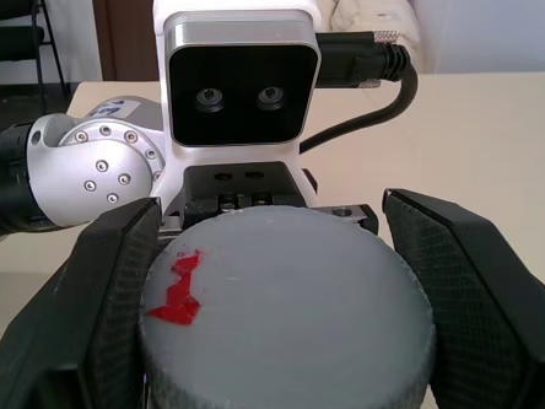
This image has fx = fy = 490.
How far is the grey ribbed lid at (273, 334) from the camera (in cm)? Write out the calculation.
True size ~ 4.4 cm
Edges: (141, 334), (433, 334)
Size in pixels = 433 - 141 = 292 px
Distance = focal length * true size / size in pixels = 490 * 4.4 / 292 = 7.4 cm
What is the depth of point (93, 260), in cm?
7.1
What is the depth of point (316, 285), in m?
0.079
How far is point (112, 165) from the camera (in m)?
0.221
